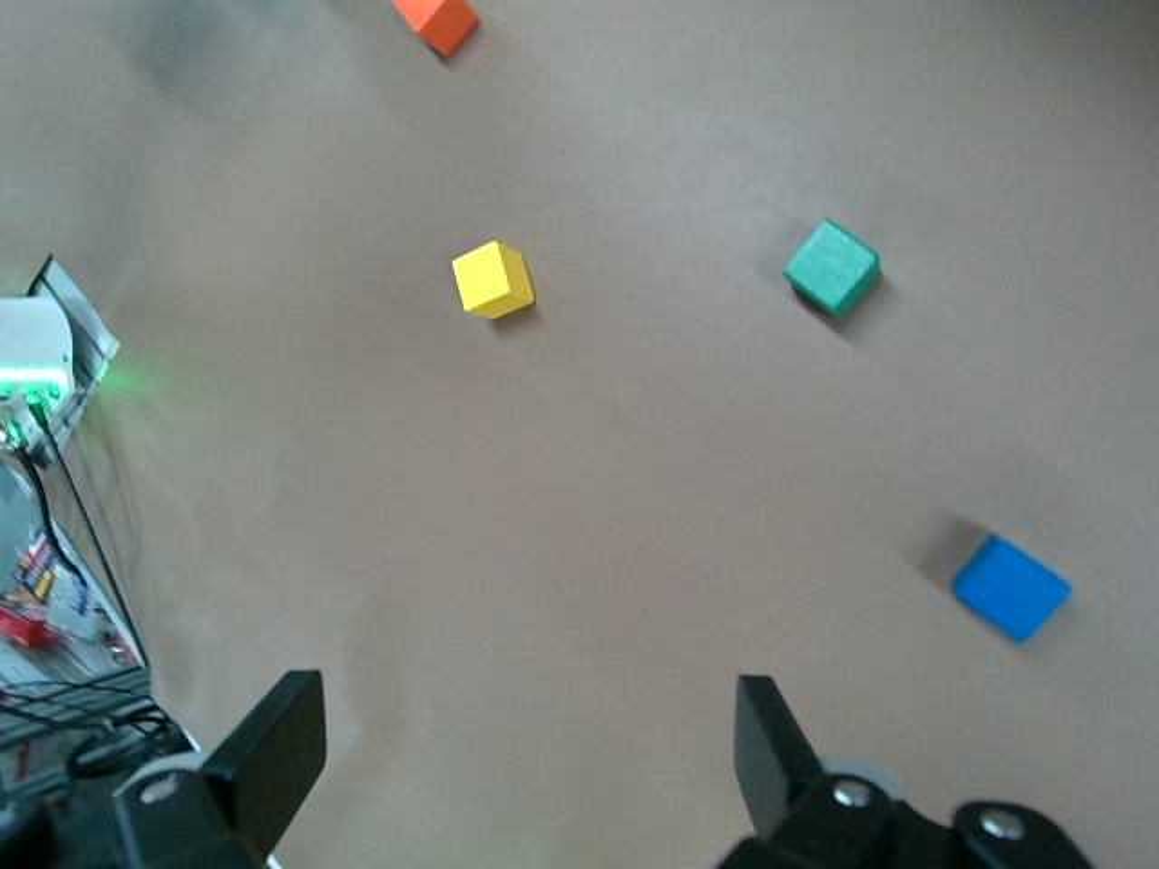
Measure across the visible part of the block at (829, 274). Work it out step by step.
Real size: about 5.2 cm
Edges: (809, 299), (857, 241)
Size in the image = sqrt((857 - 809)^2 + (299 - 241)^2) = 75 px
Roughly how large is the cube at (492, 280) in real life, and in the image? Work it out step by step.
Real size: about 6.2 cm
Edges: (481, 246), (503, 313)
Size in the image = sqrt((503 - 481)^2 + (313 - 246)^2) = 71 px
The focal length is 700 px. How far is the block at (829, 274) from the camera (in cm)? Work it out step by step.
Depth = focal length * real size / size in the image = 700 * 5.2 / 75 = 48.5 cm
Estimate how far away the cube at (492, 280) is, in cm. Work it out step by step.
Depth = focal length * real size / size in the image = 700 * 6.2 / 71 = 61.1 cm
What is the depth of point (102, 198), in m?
0.926
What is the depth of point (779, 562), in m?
0.568
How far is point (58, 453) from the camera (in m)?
0.951
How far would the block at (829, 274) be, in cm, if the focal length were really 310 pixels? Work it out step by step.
Depth = focal length * real size / size in the image = 310 * 5.2 / 75 = 21.5 cm
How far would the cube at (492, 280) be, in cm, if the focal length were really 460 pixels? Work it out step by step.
Depth = focal length * real size / size in the image = 460 * 6.2 / 71 = 40.2 cm
